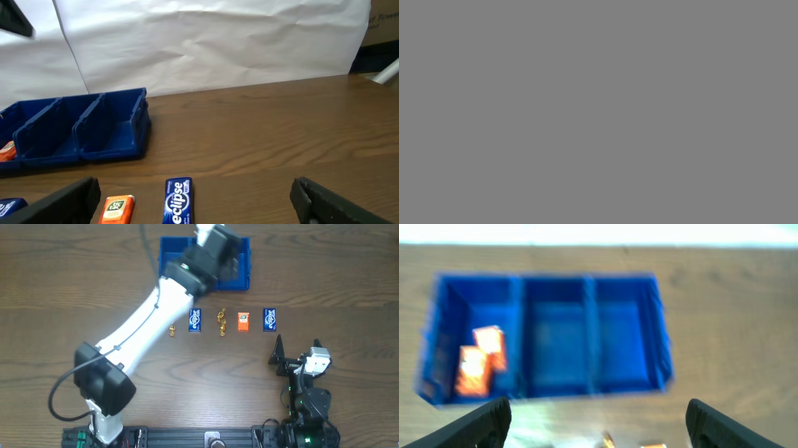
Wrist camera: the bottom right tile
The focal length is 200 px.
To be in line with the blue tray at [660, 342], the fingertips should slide 80 millimetres right.
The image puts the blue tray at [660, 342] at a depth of 276 millimetres.
